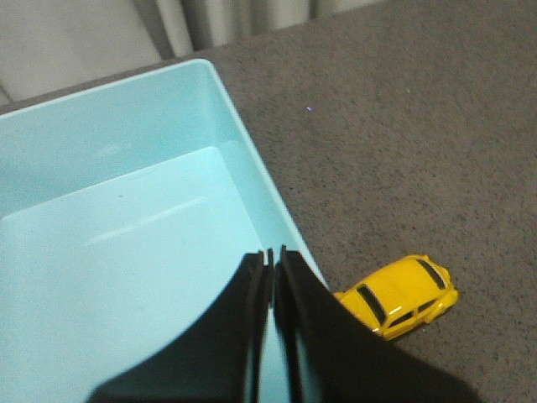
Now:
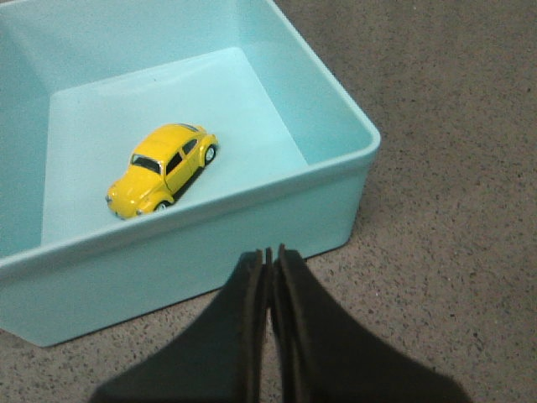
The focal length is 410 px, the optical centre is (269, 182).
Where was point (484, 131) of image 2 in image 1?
[496, 277]
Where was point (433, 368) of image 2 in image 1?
out of view
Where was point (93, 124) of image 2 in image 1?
[52, 265]
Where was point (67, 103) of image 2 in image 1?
[22, 231]
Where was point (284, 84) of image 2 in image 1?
[272, 236]
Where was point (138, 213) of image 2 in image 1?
out of view
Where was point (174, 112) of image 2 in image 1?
[147, 244]
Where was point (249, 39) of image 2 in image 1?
[229, 153]
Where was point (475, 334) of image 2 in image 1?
out of view
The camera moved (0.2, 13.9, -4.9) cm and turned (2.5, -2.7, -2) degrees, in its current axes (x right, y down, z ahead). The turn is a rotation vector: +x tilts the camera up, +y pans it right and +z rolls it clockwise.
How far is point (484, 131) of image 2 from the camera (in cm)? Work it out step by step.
In image 1: (496, 277)
Lens distortion: small
Without the rotation = (496, 277) rotated by (-2.5, 2.7, 2) degrees = (521, 308)
Parallax in y = 308 − 131 = 177 px
Pixels from centre = 308 − 182 = 126 px
Depth = (focal length × move down − pixels from centre × move ahead) ÷ parallax = (410 × 13.9 − 126 × (-4.9)) ÷ 177 = (5699 − (-617.4)) ÷ 177 = 6316.4 ÷ 177 = 35.7 cm
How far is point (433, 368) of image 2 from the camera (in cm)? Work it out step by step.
In image 1: out of view, so can't triangulate
Depth ≈ 23.8 cm
